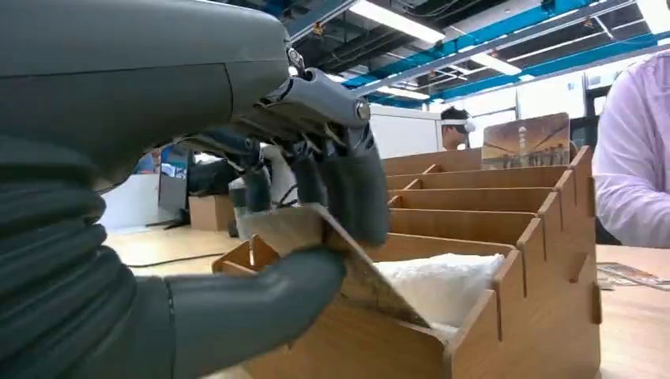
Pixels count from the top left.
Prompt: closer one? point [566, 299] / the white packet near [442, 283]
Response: The nearer one is the white packet near [442, 283].

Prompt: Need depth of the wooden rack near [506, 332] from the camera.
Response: Roughly 12.2 centimetres.

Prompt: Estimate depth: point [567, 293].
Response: Roughly 16.4 centimetres.

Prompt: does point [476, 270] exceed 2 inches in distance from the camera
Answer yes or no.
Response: Yes.

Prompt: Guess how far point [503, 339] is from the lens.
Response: The depth is 12.0 centimetres.

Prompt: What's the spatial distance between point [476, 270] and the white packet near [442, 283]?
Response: ~1.4 centimetres

